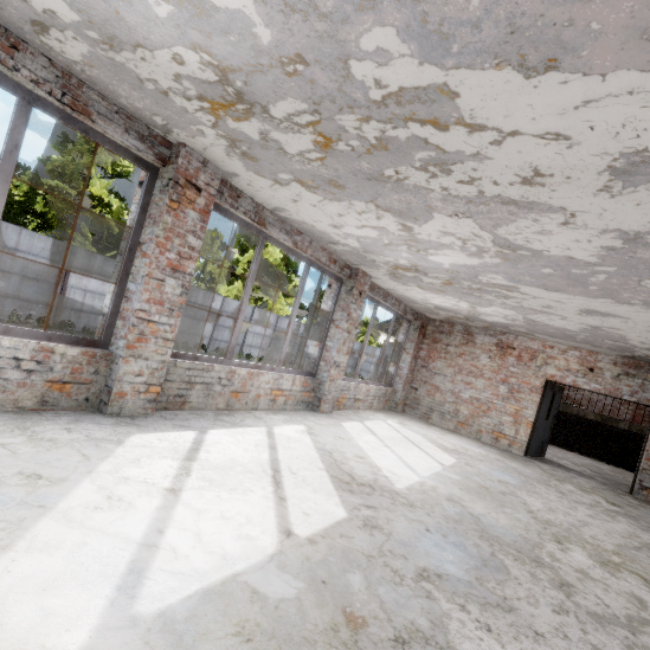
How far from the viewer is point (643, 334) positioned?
6836 mm

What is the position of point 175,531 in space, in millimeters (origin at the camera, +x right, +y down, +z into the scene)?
(-997, 1381, 2450)

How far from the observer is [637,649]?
2597mm

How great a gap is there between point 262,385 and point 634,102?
5.72 meters

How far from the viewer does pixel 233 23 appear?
2.41m

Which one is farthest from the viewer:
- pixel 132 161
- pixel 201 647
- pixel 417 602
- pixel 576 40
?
pixel 132 161

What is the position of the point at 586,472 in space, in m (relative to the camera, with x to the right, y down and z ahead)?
(7.34, 4.18, 10.48)

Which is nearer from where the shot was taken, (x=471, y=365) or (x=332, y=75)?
(x=332, y=75)

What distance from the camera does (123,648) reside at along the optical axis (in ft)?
5.02

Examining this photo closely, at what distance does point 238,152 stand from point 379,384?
8125 mm

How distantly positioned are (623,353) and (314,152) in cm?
927

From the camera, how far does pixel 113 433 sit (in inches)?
148

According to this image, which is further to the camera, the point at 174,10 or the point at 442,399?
the point at 442,399

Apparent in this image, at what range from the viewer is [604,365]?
31.9 feet

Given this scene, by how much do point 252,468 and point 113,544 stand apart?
1.84m

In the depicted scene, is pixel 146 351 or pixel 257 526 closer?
pixel 257 526

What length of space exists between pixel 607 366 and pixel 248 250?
24.7 m

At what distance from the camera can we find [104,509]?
2.46 metres

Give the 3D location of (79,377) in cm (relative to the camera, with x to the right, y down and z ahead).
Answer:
(-268, 58, 409)

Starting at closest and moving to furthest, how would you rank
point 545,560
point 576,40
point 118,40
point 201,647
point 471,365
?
point 201,647 → point 576,40 → point 118,40 → point 545,560 → point 471,365

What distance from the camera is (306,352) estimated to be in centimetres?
3312

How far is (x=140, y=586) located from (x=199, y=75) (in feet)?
11.4

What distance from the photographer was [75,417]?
3.92 metres
